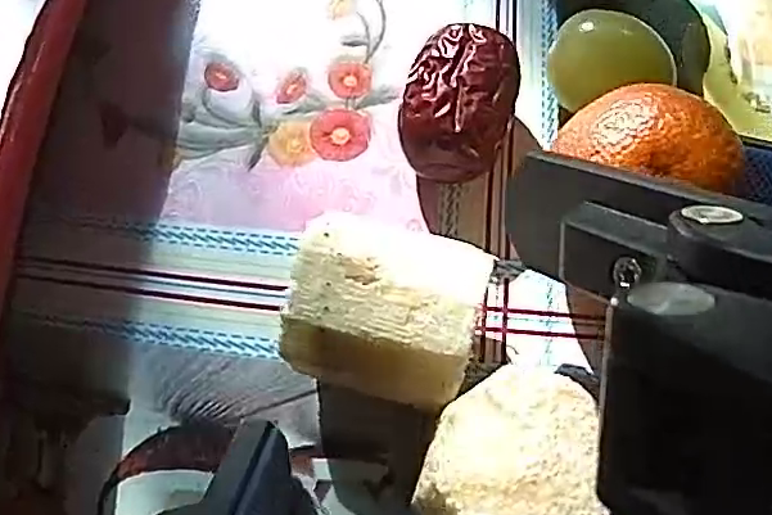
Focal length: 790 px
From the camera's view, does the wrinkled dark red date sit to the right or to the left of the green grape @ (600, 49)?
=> left
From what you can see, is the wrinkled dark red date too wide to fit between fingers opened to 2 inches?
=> nope
